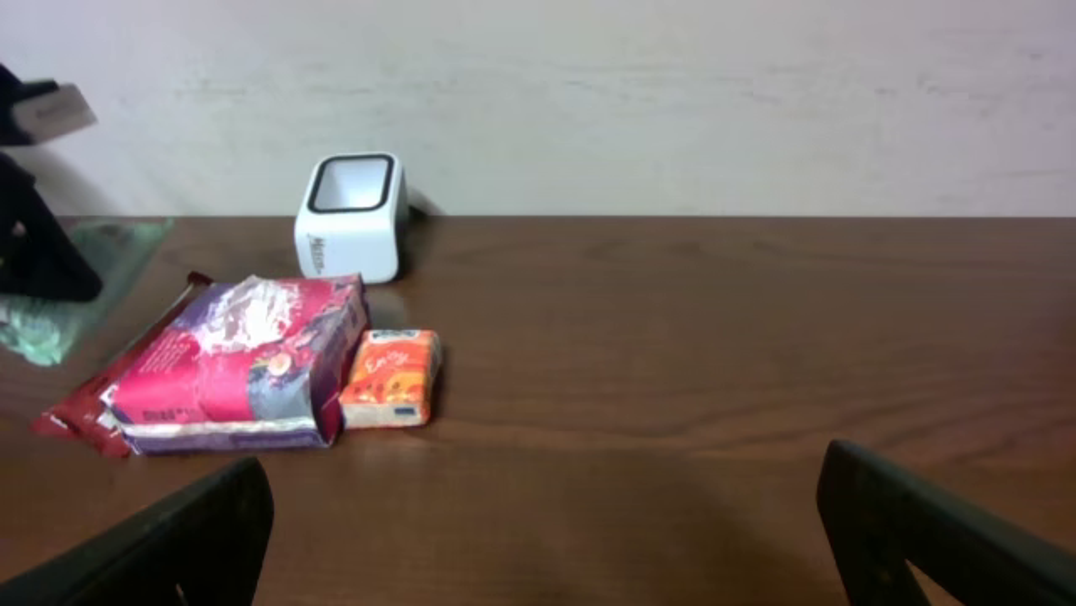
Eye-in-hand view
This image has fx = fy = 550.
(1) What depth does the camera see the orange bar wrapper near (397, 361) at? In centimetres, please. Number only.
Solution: 34.4
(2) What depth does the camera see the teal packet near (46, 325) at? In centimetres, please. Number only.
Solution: 33.4
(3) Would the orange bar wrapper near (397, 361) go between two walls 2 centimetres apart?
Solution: nope
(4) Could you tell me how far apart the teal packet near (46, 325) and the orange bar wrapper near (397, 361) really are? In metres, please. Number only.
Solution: 0.218
